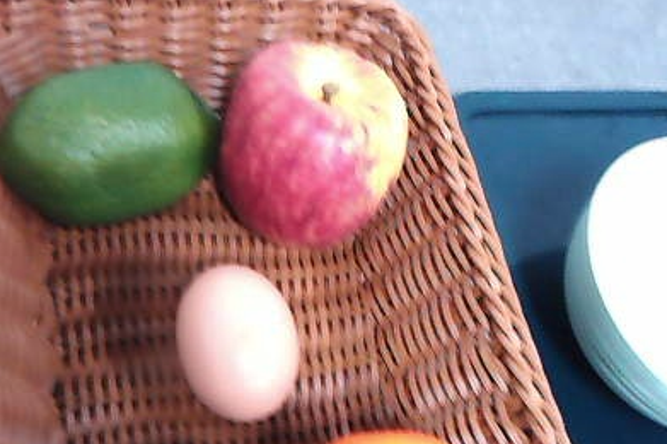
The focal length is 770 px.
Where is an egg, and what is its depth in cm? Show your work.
Location: (239, 354)
Endpoints: (237, 265), (237, 420)
Size in the image = 420 - 265 = 155 px
Physical size ≈ 5.6 cm
Distance from the camera = focal length * physical size / size in the image = 770 * 5.6 / 155 = 27.8 cm
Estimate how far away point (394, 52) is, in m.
0.327
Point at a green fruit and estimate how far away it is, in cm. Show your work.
Location: (106, 142)
Endpoints: (92, 69), (122, 218)
Size in the image = sqrt((122 - 92)^2 + (218 - 69)^2) = 152 px
Physical size ≈ 5.3 cm
Distance from the camera = focal length * physical size / size in the image = 770 * 5.3 / 152 = 26.8 cm
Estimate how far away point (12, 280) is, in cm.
26.9
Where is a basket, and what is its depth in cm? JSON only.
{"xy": [60, 398], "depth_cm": 28.0}
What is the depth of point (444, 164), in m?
0.303
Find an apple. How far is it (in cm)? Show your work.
Location: (314, 134)
Endpoints: (288, 243), (337, 46)
Size in the image = sqrt((337 - 288)^2 + (243 - 46)^2) = 203 px
Physical size ≈ 7.6 cm
Distance from the camera = focal length * physical size / size in the image = 770 * 7.6 / 203 = 28.8 cm
